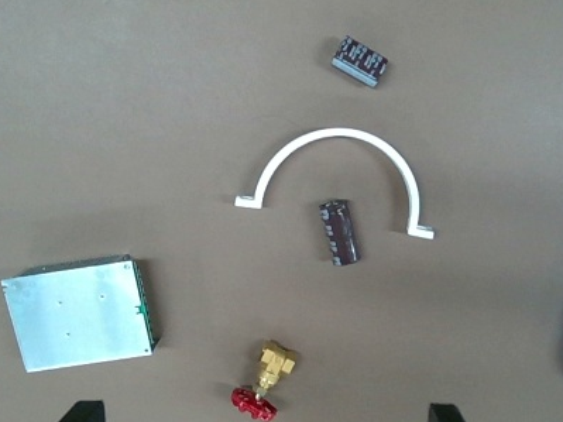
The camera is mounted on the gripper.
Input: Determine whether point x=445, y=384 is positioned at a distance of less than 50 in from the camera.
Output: yes
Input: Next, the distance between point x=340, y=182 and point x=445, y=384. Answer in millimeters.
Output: around 252 mm
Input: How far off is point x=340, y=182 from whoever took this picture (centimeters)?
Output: around 55.1 cm
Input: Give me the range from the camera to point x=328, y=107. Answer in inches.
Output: around 21.2 in
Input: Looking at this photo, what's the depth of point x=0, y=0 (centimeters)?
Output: around 52.4 cm
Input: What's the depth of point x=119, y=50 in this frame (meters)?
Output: around 0.531 m
